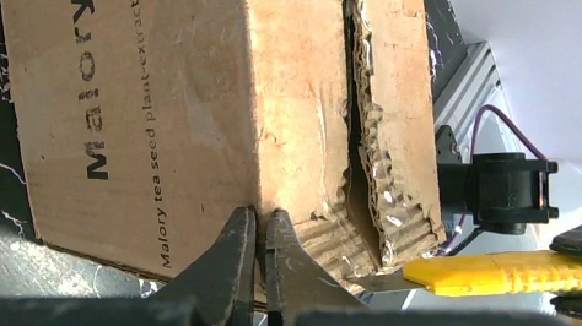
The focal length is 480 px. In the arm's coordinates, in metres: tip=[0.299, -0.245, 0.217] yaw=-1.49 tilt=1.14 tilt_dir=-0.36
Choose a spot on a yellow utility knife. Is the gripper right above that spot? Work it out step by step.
Yellow utility knife: pixel (513, 272)
Spot straight below the gripper: (39, 209)
Offset right in the picture ~ 0.056 m
Offset up in the picture ~ -0.016 m
Picture right, in the arm's axes = (cos(yaw), sin(yaw)) = (cos(-1.49), sin(-1.49)) = (0.081, -0.997)
Picture up, in the arm's axes = (-sin(yaw), cos(yaw)) = (0.997, 0.081)
Move = offset right * picture right + offset up * picture up = 0.056 * (0.081, -0.997) + (-0.016) * (0.997, 0.081) = (-0.011, -0.057) m
Goal = tip + move = (0.299, -0.245) + (-0.011, -0.057) = (0.288, -0.302) m
Distance to move = sqrt((-0.011)**2 + (-0.057)**2) = 0.058 m
Lined up (within 0.02 m)? 0.058 >= 0.02, so no
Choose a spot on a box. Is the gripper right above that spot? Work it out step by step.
Box: pixel (174, 36)
Spot straight below the gripper: (39, 209)
Offset right in the picture ~ -0.020 m, ignoring height (the point only appears right of the landing spot because of the viewpoint)
Offset up in the picture ~ 0.060 m
Picture right, in the arm's axes = (cos(yaw), sin(yaw)) = (cos(-1.49), sin(-1.49)) = (0.081, -0.997)
Picture up, in the arm's axes = (-sin(yaw), cos(yaw)) = (0.997, 0.081)
Move = offset right * picture right + offset up * picture up = -0.020 * (0.081, -0.997) + 0.060 * (0.997, 0.081) = (0.058, 0.025) m
Goal = tip + move = (0.299, -0.245) + (0.058, 0.025) = (0.357, -0.220) m
Distance to move = sqrt(0.058**2 + 0.025**2) = 0.063 m
Lined up (within 0.02 m)? 0.063 >= 0.02, so no
